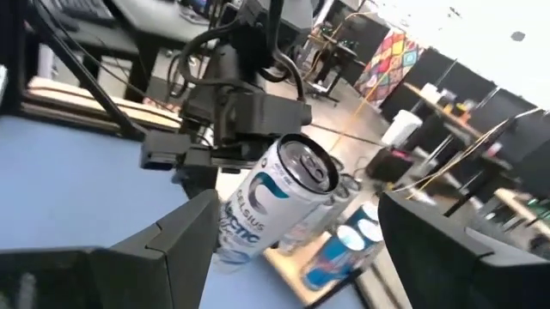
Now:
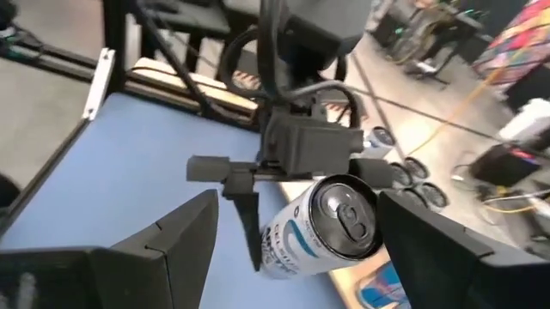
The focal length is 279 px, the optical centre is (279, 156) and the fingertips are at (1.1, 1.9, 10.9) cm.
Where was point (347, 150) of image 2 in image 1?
[299, 119]
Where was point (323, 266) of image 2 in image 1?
[289, 216]
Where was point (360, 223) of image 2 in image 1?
[318, 169]
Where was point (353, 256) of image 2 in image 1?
[317, 192]
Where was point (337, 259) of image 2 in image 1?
[305, 195]
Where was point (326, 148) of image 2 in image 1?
[283, 115]
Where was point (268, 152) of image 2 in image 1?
[226, 131]
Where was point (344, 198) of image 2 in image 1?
[302, 151]
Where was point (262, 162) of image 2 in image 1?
[219, 145]
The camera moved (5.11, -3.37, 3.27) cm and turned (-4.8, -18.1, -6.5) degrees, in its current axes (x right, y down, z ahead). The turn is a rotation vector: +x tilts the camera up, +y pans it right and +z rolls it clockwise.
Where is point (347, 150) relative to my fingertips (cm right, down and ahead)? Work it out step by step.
Same point in image 1: (299, 119)
Lens distortion: small
With the camera's turn undone = (299, 119) rotated by (4.8, 18.1, 6.5) degrees = (400, 99)
Shift in x = 400 - 347 = 53 px
Pixels from centre = 400 - 279 = 121 px
Depth = (focal length × move right - pixels from centre × move ahead) / shift = (279 × 5.11 - 121 × 3.27) / 53 = (1425.69 - 395.67) / 53 = 1030.02 / 53 = 19.4 cm
Right of the camera = (x - centre x) × depth / focal length = (347 - 279) × 19.4 / 279 = 4.7 cm
Down from the camera = (y - centre y) × depth / focal length = (150 - 156) × 19.4 / 279 = -0.4 cm
Offset = (right, down, depth) - fingertips = (4.7, -0.4, 19.4) - (1.1, 1.9, 10.9) = (3.6, -2.3, 8.5) cm
Between the fingers? no
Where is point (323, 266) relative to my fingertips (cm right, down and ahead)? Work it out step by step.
Same point in image 1: (289, 216)
Lens distortion: small
With the camera's turn undone = (289, 216) rotated by (4.8, 18.1, 6.5) degrees = (374, 201)
Shift in y = 201 - 266 = -65 px
Pixels from centre = 201 - 156 = 45 px
Depth = (focal length × move down - pixels from centre × move ahead) / shift = (279 × (-3.37) - 45 × 3.27) / (-65) = (-940.23 - 147.15) / (-65) = -1087.38 / (-65) = 16.7 cm
Right of the camera = (x - centre x) × depth / focal length = (323 - 279) × 16.7 / 279 = 2.6 cm
Down from the camera = (y - centre y) × depth / focal length = (266 - 156) × 16.7 / 279 = 6.6 cm
Offset = (right, down, depth) - fingertips = (2.6, 6.6, 16.7) - (1.1, 1.9, 10.9) = (1.5, 4.7, 5.8) cm
Between the fingers? no
